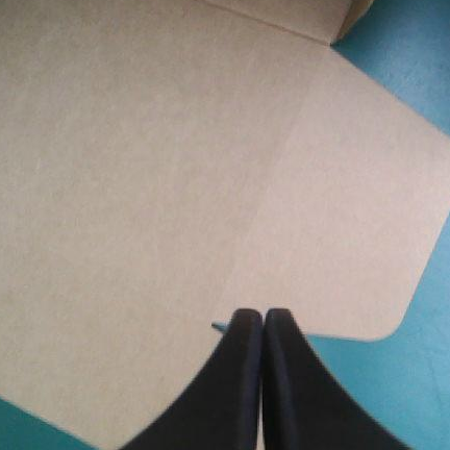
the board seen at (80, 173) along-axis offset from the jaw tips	0.205 meters
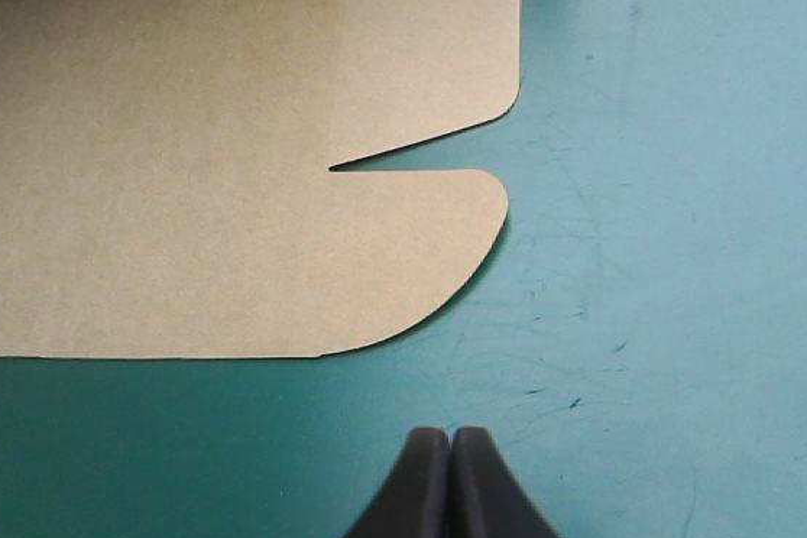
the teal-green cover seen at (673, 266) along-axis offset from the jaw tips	0.209 meters
